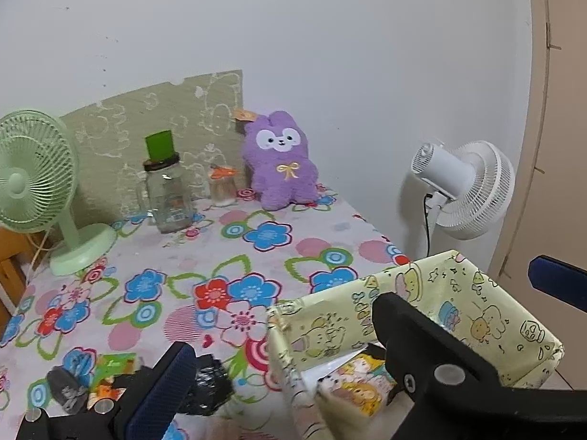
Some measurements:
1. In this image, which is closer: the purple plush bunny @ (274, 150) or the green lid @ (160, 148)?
green lid
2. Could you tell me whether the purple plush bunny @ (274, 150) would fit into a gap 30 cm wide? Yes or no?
yes
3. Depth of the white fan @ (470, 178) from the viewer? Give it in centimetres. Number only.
67
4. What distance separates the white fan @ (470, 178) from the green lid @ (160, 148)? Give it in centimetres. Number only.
71
